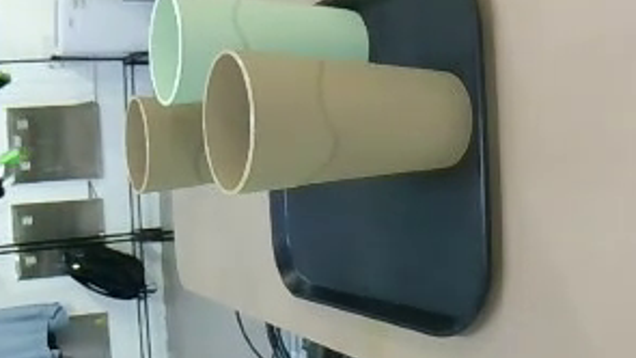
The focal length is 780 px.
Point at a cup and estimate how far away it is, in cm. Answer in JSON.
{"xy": [197, 29], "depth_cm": 52.4}
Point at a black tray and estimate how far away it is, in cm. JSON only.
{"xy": [393, 251], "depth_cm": 60.3}
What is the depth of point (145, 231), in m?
4.347
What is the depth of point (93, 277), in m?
4.124
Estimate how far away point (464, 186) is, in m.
0.512
